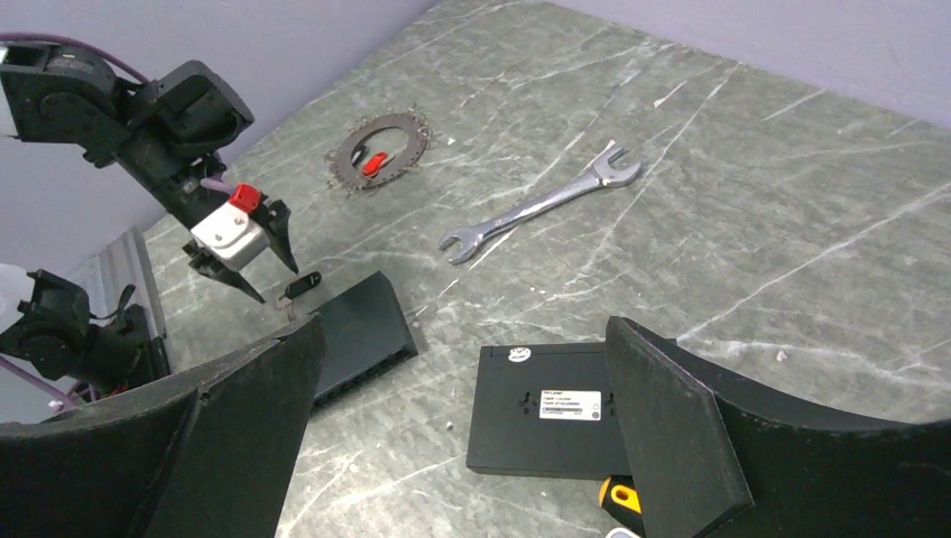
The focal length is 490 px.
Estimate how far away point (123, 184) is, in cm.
74.9
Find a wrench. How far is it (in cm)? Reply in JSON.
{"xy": [599, 176], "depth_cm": 50.0}
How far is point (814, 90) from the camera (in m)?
0.475
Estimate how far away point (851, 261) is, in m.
0.376
